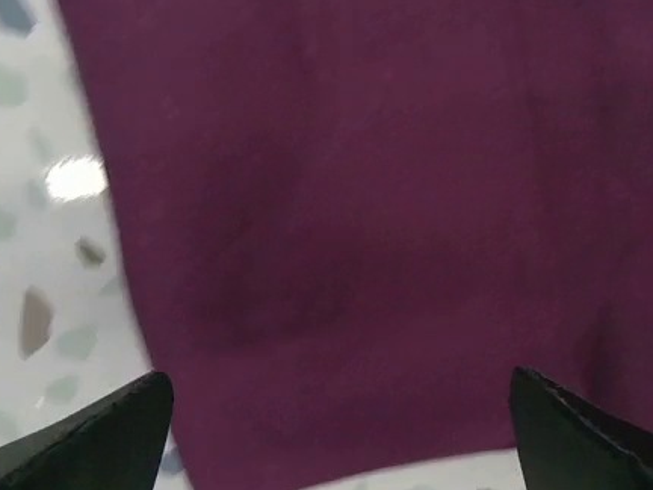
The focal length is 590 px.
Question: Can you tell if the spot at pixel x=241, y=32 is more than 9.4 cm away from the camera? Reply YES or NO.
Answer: YES

